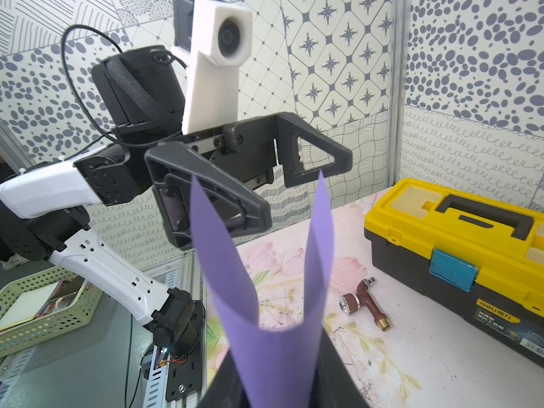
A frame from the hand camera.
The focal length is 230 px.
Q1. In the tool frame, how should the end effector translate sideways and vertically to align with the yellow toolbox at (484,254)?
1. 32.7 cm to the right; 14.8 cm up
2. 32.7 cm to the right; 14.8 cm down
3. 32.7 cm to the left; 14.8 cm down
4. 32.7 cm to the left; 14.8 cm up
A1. 2

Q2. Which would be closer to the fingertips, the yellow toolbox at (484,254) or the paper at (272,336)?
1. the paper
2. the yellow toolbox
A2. 1

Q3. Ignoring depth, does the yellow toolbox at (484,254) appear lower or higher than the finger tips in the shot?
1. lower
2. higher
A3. 2

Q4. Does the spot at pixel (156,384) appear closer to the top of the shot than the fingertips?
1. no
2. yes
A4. 1

